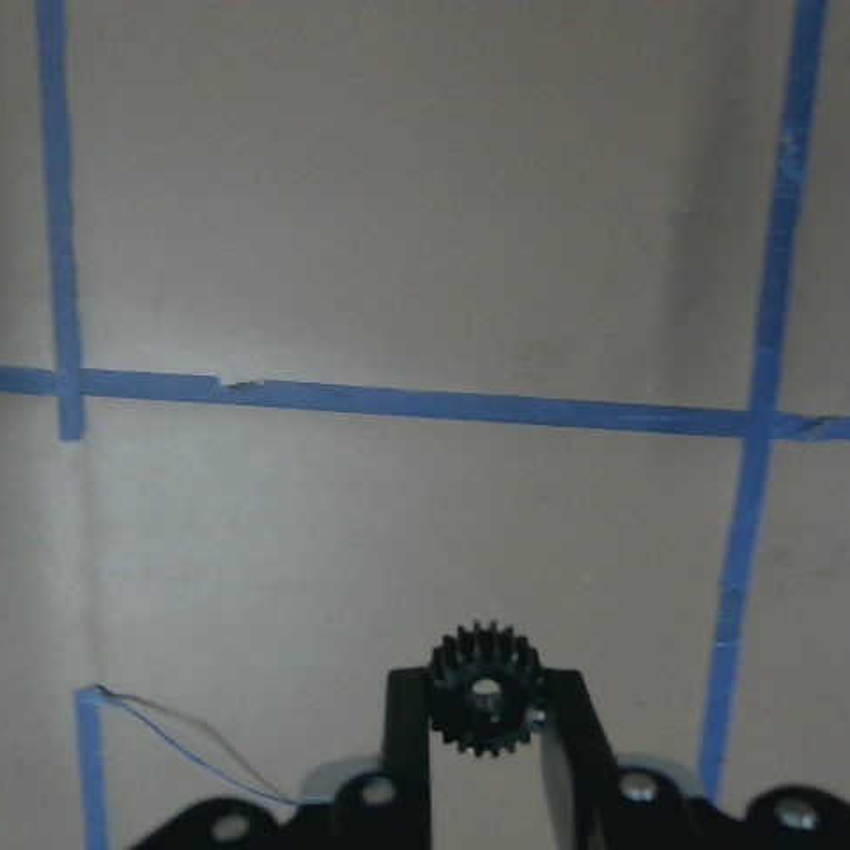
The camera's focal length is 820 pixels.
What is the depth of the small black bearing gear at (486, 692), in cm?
14.8
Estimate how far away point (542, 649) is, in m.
0.313
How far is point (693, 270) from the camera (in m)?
0.277
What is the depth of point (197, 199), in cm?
28.0
